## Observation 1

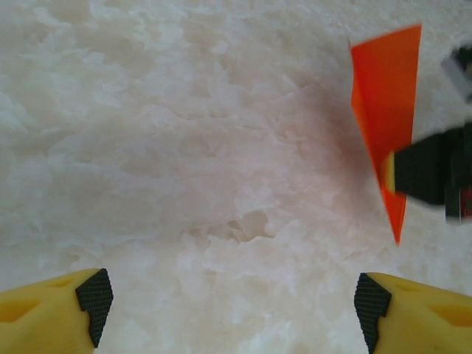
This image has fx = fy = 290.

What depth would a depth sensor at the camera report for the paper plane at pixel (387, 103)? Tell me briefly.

Maybe 10.9 inches.

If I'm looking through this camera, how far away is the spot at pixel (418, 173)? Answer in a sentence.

The spot at pixel (418, 173) sits about 9.0 inches away.

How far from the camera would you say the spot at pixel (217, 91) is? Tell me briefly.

Depth: 12.1 inches.

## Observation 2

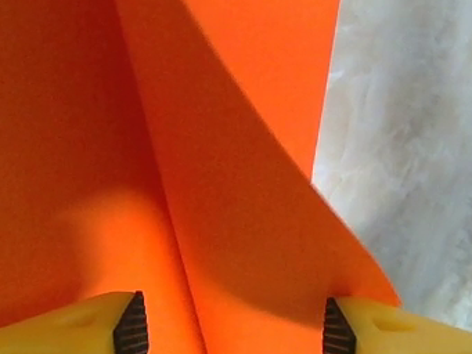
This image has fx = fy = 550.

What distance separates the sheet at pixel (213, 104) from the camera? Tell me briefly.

Close to 3.4 inches.

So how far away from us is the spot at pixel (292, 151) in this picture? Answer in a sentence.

It's 5.6 inches away.

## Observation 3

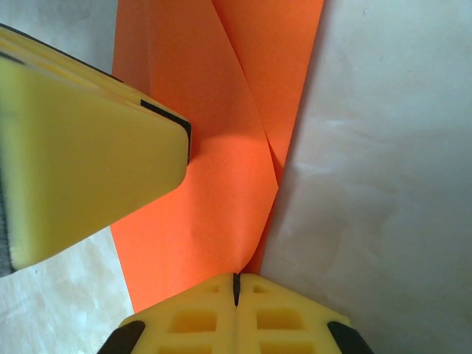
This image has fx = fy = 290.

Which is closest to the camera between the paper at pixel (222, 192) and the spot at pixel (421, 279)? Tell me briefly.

The spot at pixel (421, 279).

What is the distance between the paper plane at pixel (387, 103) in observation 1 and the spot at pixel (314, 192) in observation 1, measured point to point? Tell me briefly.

Roughly 4.4 inches in a straight line.

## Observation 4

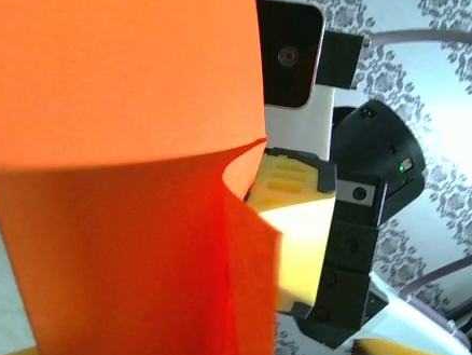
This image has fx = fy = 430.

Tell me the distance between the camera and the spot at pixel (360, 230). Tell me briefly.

Depth: 7.1 inches.

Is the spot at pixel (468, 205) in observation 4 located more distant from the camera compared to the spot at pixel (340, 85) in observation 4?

Yep.

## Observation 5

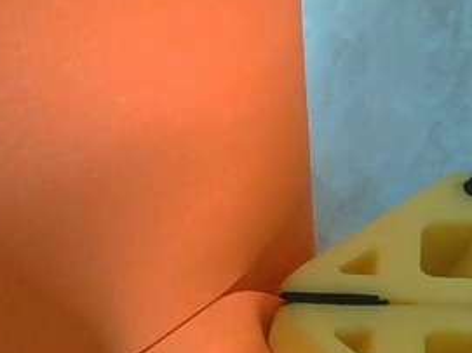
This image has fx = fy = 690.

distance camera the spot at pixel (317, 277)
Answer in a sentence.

The spot at pixel (317, 277) sits about 4.5 inches away.

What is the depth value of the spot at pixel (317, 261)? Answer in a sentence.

I'd estimate 4.6 inches.

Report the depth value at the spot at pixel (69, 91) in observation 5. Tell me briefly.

Close to 3.3 inches.

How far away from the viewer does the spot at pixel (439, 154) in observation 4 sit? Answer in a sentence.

It's 19.7 inches away.

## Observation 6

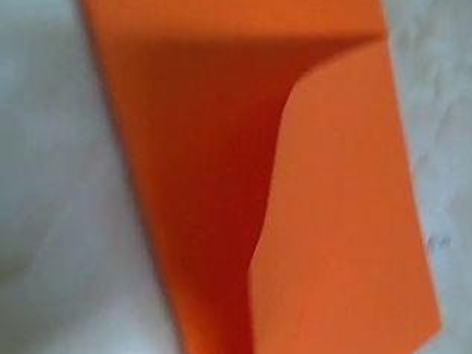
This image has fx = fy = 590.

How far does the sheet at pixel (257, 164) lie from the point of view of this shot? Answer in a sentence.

The depth is 5.7 inches.

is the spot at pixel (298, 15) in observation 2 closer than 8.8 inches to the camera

Yep.

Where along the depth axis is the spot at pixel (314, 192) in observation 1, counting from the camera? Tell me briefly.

Roughly 11.9 inches.

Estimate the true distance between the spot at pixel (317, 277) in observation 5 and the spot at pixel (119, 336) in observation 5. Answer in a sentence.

They're about 1.4 inches apart.

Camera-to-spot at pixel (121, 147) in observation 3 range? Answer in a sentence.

The camera is 2.2 inches from the spot at pixel (121, 147) in observation 3.

